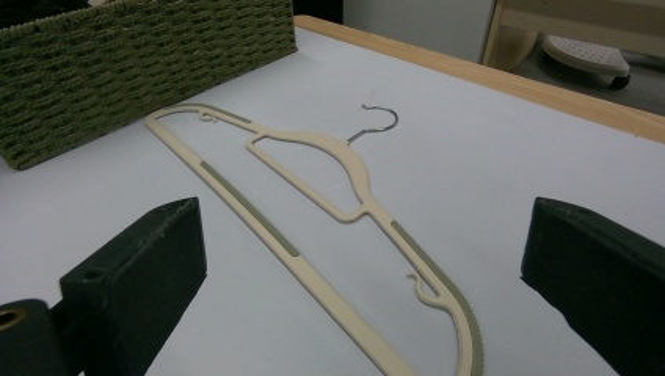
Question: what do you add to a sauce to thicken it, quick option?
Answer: A cornstarch slurry

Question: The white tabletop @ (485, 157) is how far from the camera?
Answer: Approximately 317 mm.

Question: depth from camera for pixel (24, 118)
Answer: 324 mm.

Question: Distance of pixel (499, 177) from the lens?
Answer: Somewhere near 296 mm.

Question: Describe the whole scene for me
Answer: A robot gripper's two dark fingers frame a white table with a wooden edge. A beige hanger with grayish-green strips and a metal hook lies flat on it, and a green woven basket sits at the upper left. Past the table's far edge there is some beige furniture and what looks like a caster near the floor.

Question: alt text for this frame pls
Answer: A beige clothes hanger with a metal hook lies on a white tabletop between two dark gripper fingers.

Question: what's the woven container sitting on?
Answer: The green woven basket is sitting on the white table.

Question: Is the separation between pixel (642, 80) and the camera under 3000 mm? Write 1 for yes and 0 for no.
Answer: 1

